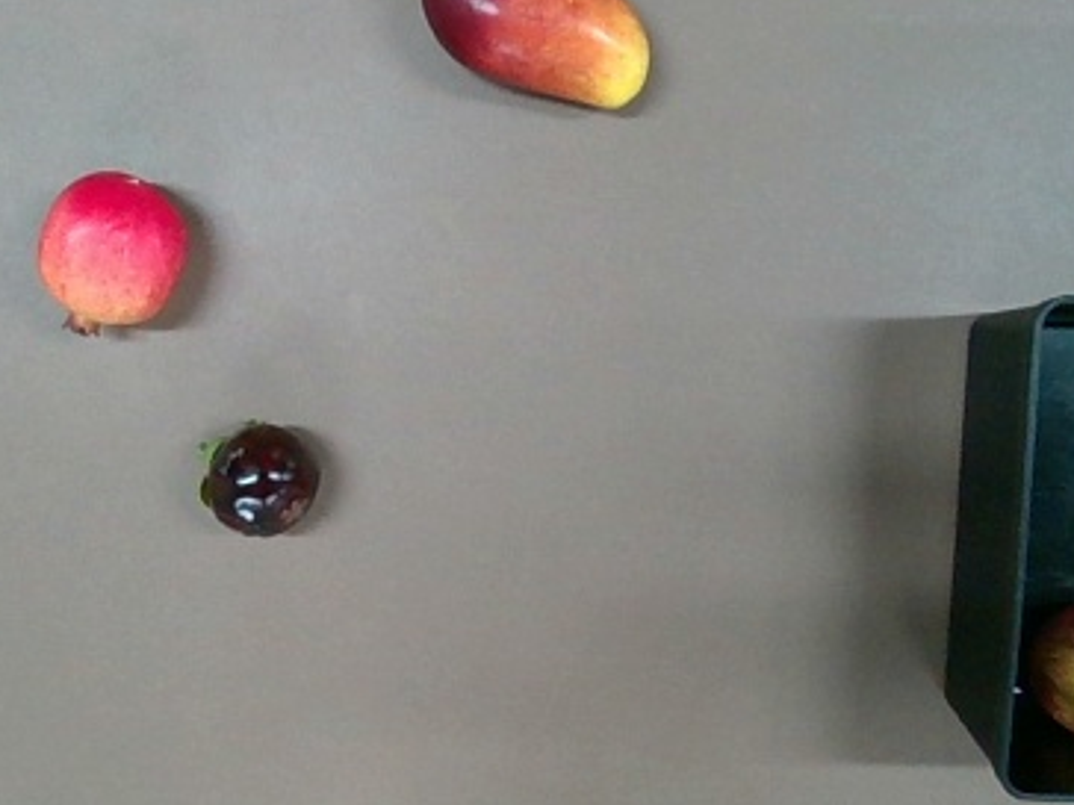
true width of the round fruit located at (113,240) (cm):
8
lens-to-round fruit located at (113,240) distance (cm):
57
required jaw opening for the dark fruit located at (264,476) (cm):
6
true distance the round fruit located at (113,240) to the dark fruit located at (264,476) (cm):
14
